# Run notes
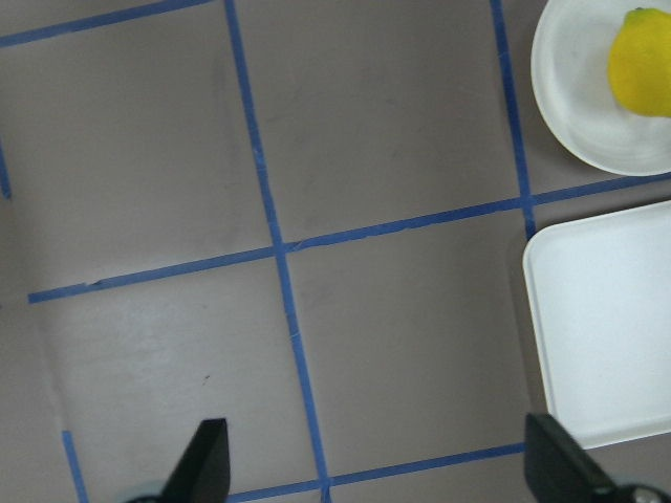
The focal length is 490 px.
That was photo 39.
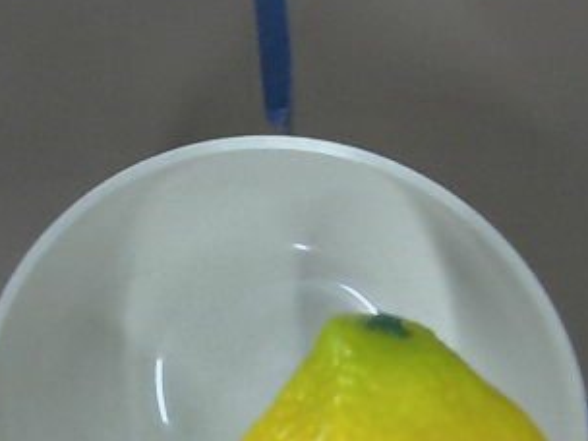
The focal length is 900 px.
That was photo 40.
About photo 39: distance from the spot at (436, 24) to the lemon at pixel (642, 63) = 17.0 cm
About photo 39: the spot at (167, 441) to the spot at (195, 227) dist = 21.6 cm
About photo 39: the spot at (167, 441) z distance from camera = 48.6 cm
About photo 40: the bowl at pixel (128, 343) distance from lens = 27.3 cm
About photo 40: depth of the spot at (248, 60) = 27.9 cm
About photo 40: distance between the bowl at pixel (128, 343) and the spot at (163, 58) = 8.8 cm
